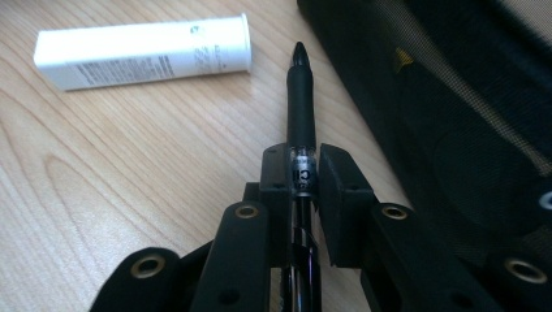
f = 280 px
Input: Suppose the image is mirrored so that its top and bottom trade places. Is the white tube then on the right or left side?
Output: left
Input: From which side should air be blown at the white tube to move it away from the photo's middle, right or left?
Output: right
